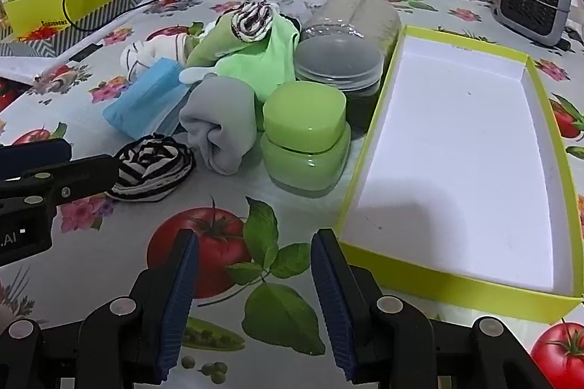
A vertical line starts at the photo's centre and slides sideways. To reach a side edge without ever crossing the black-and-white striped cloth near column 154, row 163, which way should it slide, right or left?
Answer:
Right.
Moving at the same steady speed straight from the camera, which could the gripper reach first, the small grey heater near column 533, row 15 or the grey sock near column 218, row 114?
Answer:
The grey sock.
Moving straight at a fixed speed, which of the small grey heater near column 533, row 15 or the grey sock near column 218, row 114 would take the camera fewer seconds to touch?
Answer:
The grey sock.
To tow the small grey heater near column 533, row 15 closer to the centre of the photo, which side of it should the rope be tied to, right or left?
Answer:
Left.
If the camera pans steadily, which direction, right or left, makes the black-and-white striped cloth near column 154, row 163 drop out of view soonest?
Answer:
Right.
